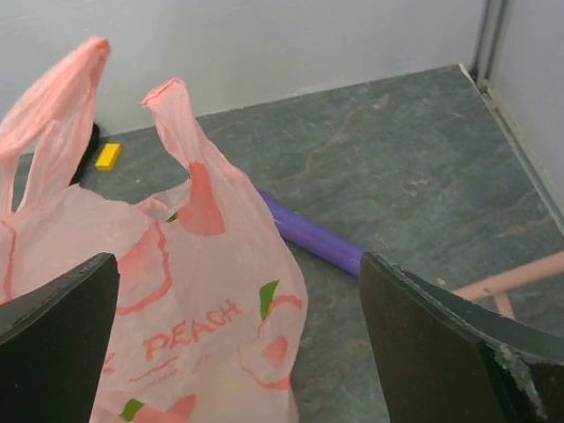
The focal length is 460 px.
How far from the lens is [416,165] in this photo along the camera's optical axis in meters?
0.653

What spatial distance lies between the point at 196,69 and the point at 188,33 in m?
0.063

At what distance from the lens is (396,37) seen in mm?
720

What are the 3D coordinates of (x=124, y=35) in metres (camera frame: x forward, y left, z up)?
(0.663, 0.234, 0.261)

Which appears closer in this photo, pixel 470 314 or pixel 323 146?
pixel 470 314

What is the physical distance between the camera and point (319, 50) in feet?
2.368

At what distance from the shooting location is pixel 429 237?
1.910 feet

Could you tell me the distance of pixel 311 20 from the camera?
2.238 feet

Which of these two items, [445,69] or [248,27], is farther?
[445,69]

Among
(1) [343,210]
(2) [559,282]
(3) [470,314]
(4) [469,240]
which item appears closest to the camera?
(3) [470,314]

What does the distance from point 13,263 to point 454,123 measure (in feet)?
2.075

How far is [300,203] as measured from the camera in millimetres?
643

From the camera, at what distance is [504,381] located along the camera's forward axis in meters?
0.071

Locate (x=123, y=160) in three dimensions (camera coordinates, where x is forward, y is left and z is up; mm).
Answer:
(751, 266, 85)

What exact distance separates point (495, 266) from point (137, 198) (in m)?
0.496

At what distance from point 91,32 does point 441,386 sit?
70.6 cm

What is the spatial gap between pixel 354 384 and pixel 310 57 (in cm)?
48.6

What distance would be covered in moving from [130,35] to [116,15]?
3.5cm

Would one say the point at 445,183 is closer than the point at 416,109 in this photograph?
Yes

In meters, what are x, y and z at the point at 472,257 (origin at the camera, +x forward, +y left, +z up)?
(0.559, -0.221, -0.054)

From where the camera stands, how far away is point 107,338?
13.3 centimetres

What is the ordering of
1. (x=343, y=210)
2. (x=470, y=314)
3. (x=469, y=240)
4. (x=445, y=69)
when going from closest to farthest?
(x=470, y=314)
(x=469, y=240)
(x=343, y=210)
(x=445, y=69)

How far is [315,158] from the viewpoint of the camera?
687mm
